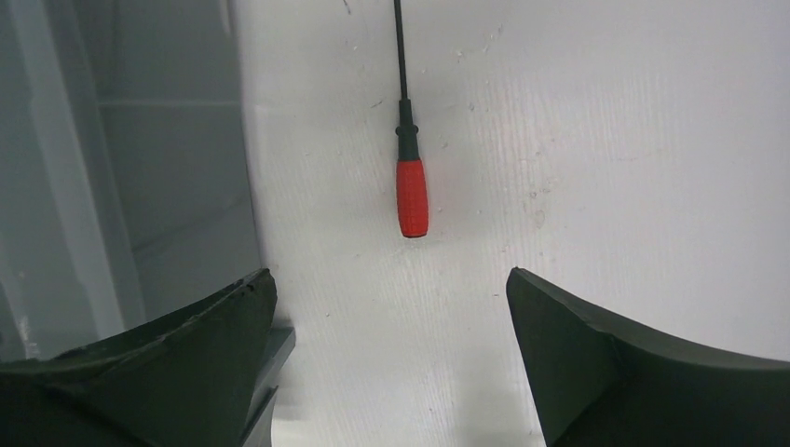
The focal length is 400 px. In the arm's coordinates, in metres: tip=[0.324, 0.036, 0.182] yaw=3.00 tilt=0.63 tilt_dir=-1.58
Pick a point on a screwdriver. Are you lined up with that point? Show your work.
Screwdriver: at (411, 191)
Going straight down, the gripper lands at: (412, 199)
Error right in the image ≈ -0.001 m
Error up in the image ≈ 0.006 m
Image right, in the arm's axes = (cos(yaw), sin(yaw)) = (cos(3.00), sin(3.00)) = (-0.990, 0.141)
Image up, in the arm's axes = (-sin(yaw), cos(yaw)) = (-0.141, -0.990)
Move = error right × image right + error up × image up = -0.001 × (-0.990, 0.141) + 0.006 × (-0.141, -0.990) = (0.000, -0.006) m
New position = tip + move = (0.324, 0.036) + (0.000, -0.006) = (0.324, 0.030) m
Length of the move = √(0.000² + (-0.006)²) = 0.006 m
Lined up (within 0.02 m)? 0.006 < 0.02, so yes
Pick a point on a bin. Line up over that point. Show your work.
Bin: at (141, 168)
Going straight down, the gripper lands at: (412, 199)
Error right in the image ≈ -0.116 m
Error up in the image ≈ 0.037 m
Image right, in the arm's axes = (cos(yaw), sin(yaw)) = (cos(3.00), sin(3.00)) = (-0.990, 0.141)
Image up, in the arm's axes = (-sin(yaw), cos(yaw)) = (-0.141, -0.990)
Move = error right × image right + error up × image up = -0.116 × (-0.990, 0.141) + 0.037 × (-0.141, -0.990) = (0.110, -0.053) m
New position = tip + move = (0.324, 0.036) + (0.110, -0.053) = (0.434, -0.017) m
Length of the move = √(0.110² + (-0.053)²) = 0.122 m
Lined up before moving (within 0.02 m)? 0.122 ≥ 0.02, so no
